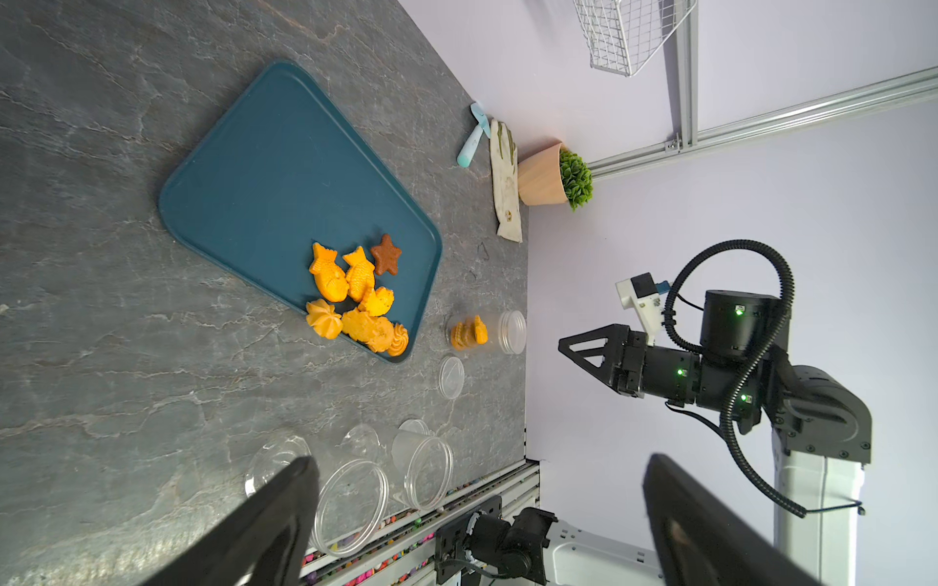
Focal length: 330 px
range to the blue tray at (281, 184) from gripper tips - 34 centimeters
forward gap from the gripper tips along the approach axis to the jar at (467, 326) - 39 centimeters
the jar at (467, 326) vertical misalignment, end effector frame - 21 centimeters down
